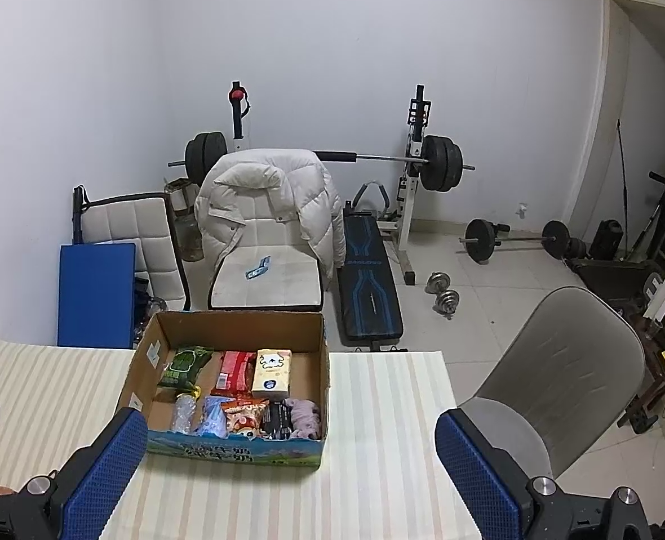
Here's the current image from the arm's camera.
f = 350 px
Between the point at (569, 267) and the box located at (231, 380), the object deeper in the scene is the point at (569, 267).
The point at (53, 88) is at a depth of 30.5 inches.
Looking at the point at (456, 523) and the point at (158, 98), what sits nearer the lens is the point at (456, 523).
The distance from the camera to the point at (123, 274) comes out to 41.0 inches.
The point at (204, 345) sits 25.9 inches from the camera.
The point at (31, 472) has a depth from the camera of 15.4 inches.
